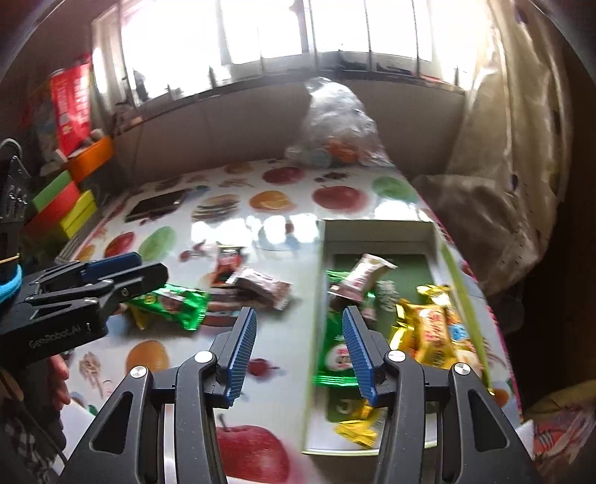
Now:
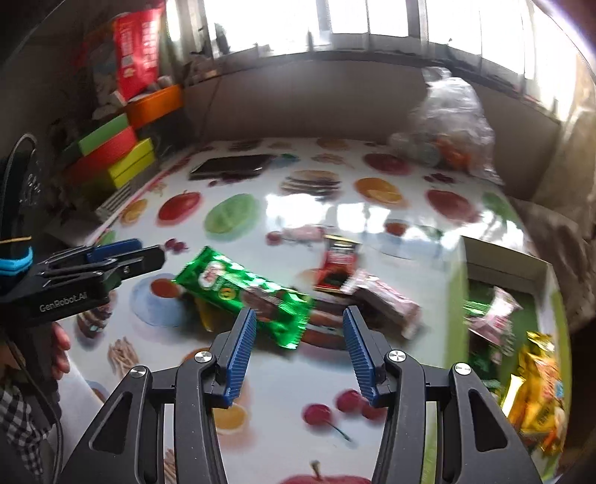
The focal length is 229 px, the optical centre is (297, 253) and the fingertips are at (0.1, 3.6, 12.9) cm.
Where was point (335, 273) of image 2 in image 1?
[224, 272]
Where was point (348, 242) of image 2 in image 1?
[234, 247]
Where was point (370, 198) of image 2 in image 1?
[261, 208]
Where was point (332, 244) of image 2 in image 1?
[222, 251]
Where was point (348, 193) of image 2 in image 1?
[244, 208]
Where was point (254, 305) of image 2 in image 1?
[168, 303]
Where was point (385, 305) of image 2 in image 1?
[258, 287]
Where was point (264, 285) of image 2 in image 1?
[175, 289]
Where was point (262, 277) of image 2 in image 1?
[174, 285]
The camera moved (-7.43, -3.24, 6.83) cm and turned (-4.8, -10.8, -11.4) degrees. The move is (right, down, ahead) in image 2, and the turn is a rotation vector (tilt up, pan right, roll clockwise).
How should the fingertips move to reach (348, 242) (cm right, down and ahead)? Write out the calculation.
Match in image 1: (234, 247)
Lens distortion: small
Without the rotation = (234, 247) rotated by (4.8, 10.8, 11.4) degrees = (282, 220)
Parallax in x = 282 − 348 = -66 px
Pixels from centre = 282 − 297 = -15 px
Depth = (focal length × move right − pixels from centre × move ahead) / parallax = (229 × (-7.43) − (-15) × 6.83) / (-66) = (-1701.47 − (-102.45)) / (-66) = -1599.02 / (-66) = 24.2 cm
Right of the camera = (x − centre x) × depth / focal length = (348 − 297) × 24.2 / 229 = 5.4 cm
Down from the camera = (y − centre y) × depth / focal length = (242 − 253) × 24.2 / 229 = -1.2 cm
Offset = (right, down, depth) − fingertips = (5.4, -1.2, 24.2) − (0.1, 3.6, 12.9) = (5.3, -4.8, 11.3) cm
Would closing now pinch that exact spot? no
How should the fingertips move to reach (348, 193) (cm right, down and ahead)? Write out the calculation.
Match in image 1: (244, 208)
Lens distortion: too large to triangulate
Depth ≈ 32.2 cm
Right of the camera ≈ 7.5 cm
Down from the camera ≈ -8.8 cm
Offset = (right, down, depth) − fingertips = (7.5, -8.8, 32.2) − (0.1, 3.6, 12.9) = (7.4, -12.4, 19.3) cm
Would closing now pinch that exact spot? no
